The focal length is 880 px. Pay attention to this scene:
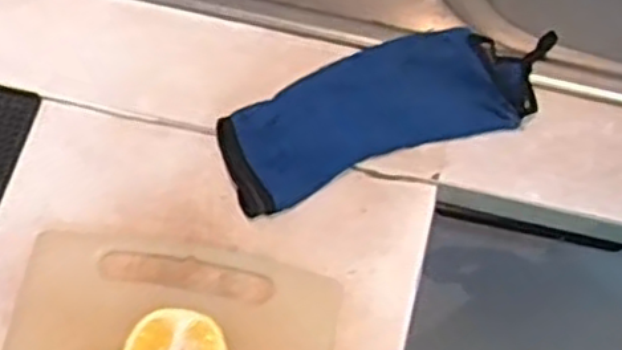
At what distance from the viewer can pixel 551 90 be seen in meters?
0.628

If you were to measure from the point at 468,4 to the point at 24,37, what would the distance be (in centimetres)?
32.9

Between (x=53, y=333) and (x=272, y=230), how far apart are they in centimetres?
15.6

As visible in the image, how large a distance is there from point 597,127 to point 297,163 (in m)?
0.214

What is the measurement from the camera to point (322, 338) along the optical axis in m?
0.572

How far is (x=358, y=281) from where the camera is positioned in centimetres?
59.1

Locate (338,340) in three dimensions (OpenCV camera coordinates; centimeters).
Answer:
(1.8, 10.8, 57.1)

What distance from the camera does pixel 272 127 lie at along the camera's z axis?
2.015ft

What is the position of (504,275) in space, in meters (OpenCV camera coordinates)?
(0.176, 0.091, 0.787)

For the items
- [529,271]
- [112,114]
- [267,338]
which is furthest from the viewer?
[529,271]

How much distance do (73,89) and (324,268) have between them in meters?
0.224

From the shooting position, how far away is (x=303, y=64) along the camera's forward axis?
2.103ft

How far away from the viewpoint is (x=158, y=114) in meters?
0.636

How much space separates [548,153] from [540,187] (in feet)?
0.091

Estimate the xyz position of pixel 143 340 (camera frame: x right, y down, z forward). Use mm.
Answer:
(-102, 101, 539)

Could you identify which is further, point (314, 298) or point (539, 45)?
point (539, 45)

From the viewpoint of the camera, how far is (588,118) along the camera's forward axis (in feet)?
2.021

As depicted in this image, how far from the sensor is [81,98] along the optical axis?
0.640 meters

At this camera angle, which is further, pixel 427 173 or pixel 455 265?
pixel 455 265

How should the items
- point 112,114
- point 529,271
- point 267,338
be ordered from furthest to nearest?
point 529,271 > point 112,114 > point 267,338

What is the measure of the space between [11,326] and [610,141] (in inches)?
16.68

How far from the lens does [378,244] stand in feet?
1.967
